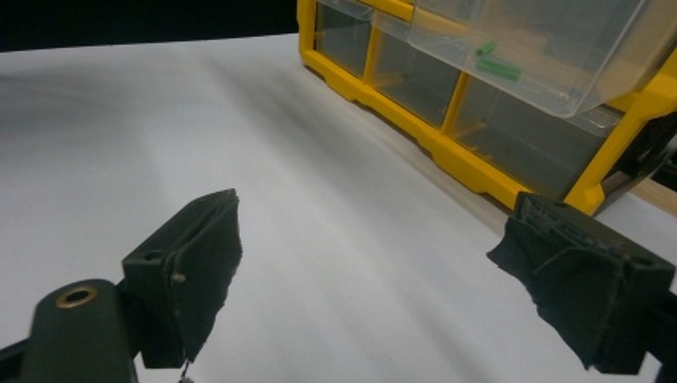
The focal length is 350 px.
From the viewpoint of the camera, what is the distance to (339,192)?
289 mm

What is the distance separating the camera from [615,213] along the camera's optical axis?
307 mm

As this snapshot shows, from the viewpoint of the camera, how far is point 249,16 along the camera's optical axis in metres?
0.567

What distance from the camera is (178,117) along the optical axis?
35.0 centimetres

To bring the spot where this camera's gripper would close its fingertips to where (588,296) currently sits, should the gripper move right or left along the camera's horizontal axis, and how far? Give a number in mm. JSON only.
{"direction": "right", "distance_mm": 41}

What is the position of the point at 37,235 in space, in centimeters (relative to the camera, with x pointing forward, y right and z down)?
(22.4, -19.5, 2.8)

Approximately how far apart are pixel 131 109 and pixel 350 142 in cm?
22.6

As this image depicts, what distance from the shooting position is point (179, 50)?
0.482 metres

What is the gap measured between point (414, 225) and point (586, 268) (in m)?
0.202

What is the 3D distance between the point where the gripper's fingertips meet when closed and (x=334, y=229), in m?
0.146

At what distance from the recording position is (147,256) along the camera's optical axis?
2.63 inches

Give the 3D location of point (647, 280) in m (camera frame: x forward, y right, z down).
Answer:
(0.060, 0.055, 0.016)

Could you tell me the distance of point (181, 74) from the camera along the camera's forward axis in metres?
0.425

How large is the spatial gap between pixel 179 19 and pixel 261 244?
1.459 feet

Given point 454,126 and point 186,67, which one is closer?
point 454,126

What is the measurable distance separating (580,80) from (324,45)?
1.130 feet

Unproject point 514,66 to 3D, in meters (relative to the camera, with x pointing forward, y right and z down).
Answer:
(0.184, 0.095, -0.067)

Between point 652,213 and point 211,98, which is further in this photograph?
point 211,98

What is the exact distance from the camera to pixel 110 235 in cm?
23.1

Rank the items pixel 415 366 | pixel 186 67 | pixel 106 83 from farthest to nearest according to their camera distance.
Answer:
pixel 186 67 → pixel 106 83 → pixel 415 366

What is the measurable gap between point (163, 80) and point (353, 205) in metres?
0.288

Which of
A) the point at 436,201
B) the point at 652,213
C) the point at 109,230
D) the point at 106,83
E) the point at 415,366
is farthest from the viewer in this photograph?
the point at 106,83

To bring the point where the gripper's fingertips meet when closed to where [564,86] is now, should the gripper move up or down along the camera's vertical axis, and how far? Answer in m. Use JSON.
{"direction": "up", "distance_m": 0.059}

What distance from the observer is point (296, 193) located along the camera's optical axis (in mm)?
282

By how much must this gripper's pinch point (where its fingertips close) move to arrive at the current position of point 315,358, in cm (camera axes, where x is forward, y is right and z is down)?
(7.2, -2.1, 8.0)

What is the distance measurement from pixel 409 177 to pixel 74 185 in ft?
0.889
